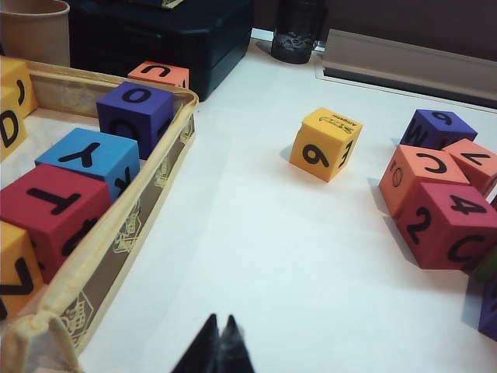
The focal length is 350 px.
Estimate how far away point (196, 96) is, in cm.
35.7
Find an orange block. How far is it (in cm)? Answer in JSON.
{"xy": [415, 165], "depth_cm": 31.2}
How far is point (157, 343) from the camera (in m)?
0.21
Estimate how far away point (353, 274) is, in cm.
26.9
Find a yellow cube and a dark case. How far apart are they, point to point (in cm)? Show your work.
Yellow cube: at (328, 135), depth ≈ 33.6 cm
Dark case: at (203, 35), depth ≈ 40.3 cm
Gap across the image ≈ 17.9 cm
Depth gap = 40.3 - 33.6 = 6.7 cm
Straight-line distance = √(gap across the image² + depth gap²) = √(17.9² + 6.7²) = 19.1 cm
